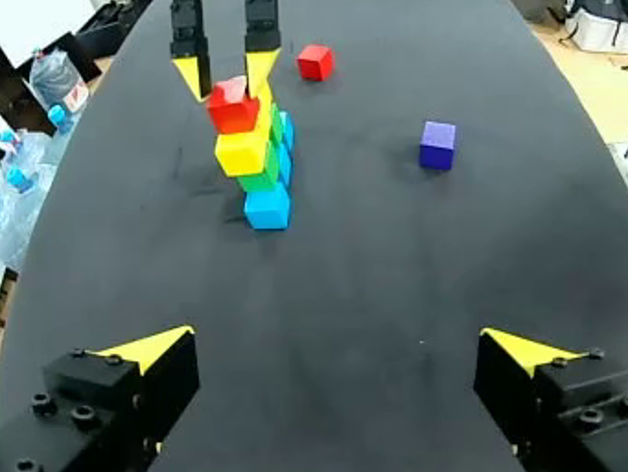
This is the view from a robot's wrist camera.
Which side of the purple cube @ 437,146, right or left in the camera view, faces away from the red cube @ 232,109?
right

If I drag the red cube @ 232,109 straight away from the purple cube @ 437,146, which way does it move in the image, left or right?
left

